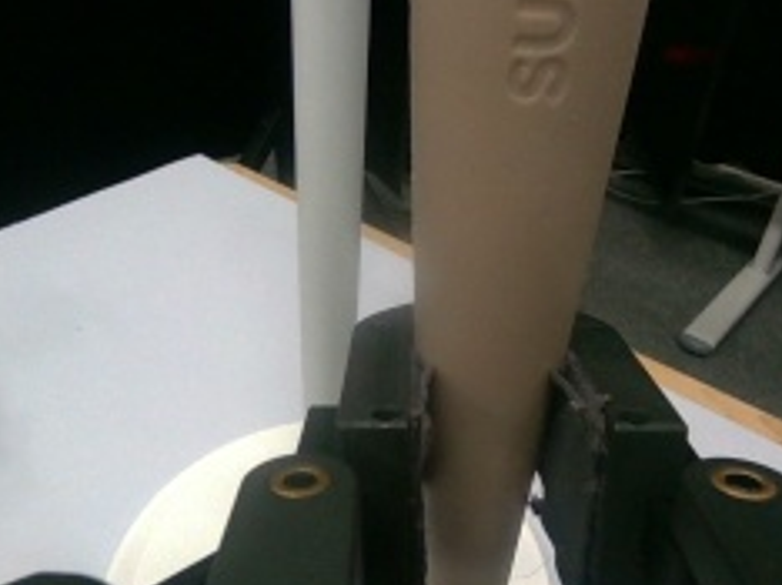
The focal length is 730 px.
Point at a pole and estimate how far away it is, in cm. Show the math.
Position in the image: (329, 152)
Opposite edges: (295, 170), (362, 170)
Size in the image = 362 - 295 = 67 px
Actual size: about 2.0 cm
Distance = focal length * actual size / size in the image = 730 * 2.0 / 67 = 21.8 cm
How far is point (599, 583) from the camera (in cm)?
8.1
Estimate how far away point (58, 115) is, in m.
1.601
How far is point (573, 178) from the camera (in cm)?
7.2
